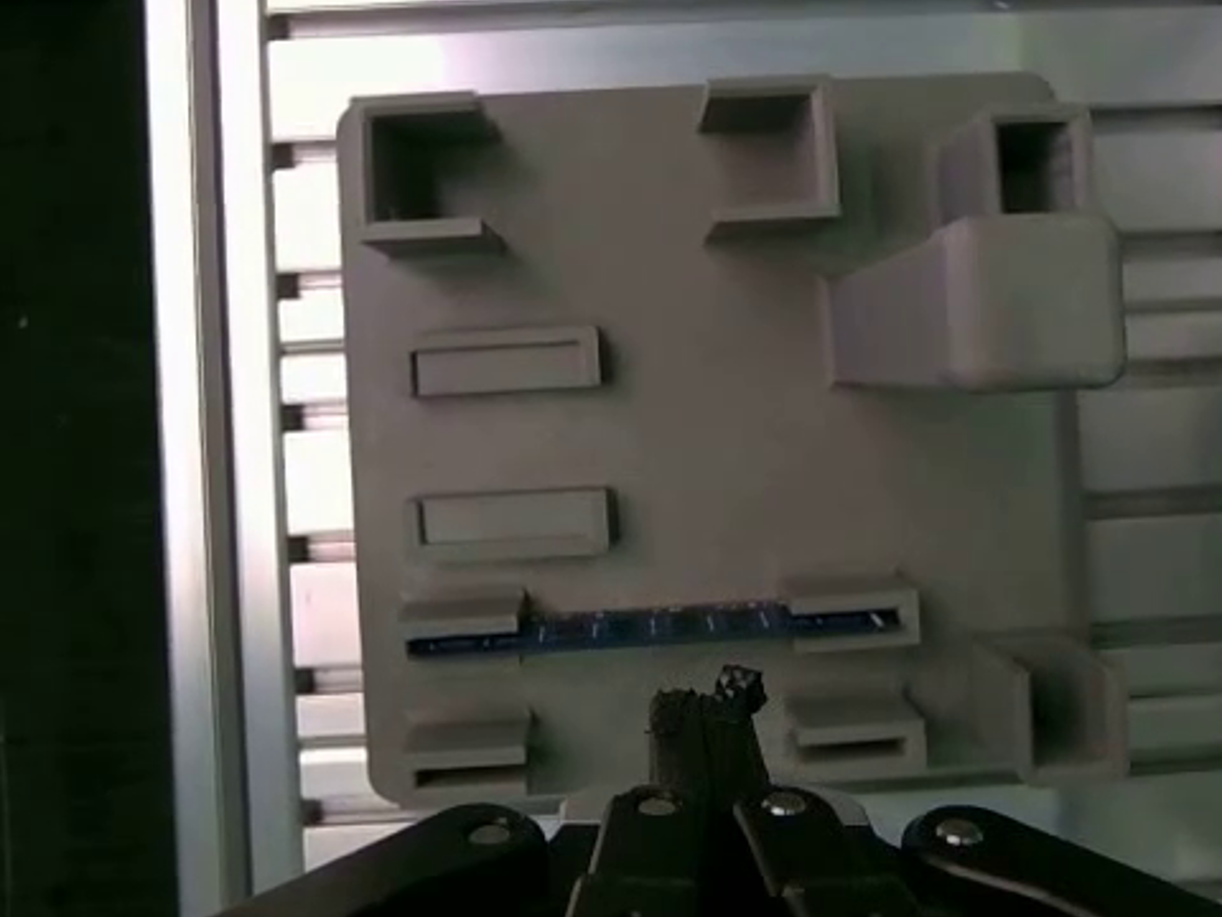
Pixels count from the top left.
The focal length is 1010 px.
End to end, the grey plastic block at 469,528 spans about 0.056 m.
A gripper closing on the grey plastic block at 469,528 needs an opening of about 0.019 m.
